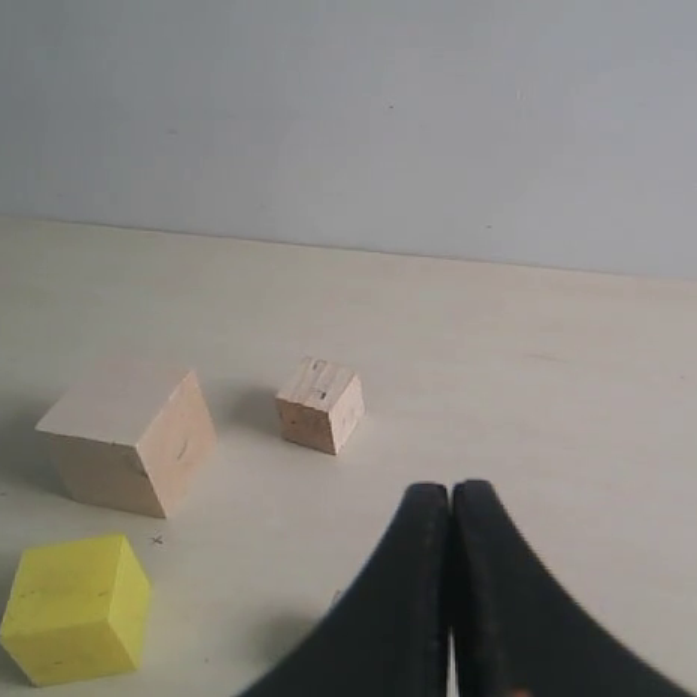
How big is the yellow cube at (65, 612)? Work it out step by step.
True span ≈ 8.7 cm
Endpoints: (1, 623), (149, 598)
Span in the image = √((149 - 1)² + (623 - 598)²) = 150 px
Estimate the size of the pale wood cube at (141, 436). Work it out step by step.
True span ≈ 12.1 cm
Endpoints: (43, 417), (211, 450)
Span in the image = √((211 - 43)² + (450 - 417)²) = 171 px
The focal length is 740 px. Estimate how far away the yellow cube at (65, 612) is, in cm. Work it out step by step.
Distance from the camera = focal length × true span / span in the image = 740 × 8.7 / 150 = 42.9 cm
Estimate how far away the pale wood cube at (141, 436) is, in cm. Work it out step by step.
Distance from the camera = focal length × true span / span in the image = 740 × 12.1 / 171 = 52.4 cm
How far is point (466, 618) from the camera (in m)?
0.091
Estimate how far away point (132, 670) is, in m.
0.457
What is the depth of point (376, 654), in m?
0.071
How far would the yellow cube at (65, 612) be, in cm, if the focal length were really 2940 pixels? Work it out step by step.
Distance from the camera = focal length × true span / span in the image = 2940 × 8.7 / 150 = 170.5 cm
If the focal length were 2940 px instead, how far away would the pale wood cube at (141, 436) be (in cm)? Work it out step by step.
Distance from the camera = focal length × true span / span in the image = 2940 × 12.1 / 171 = 208.0 cm
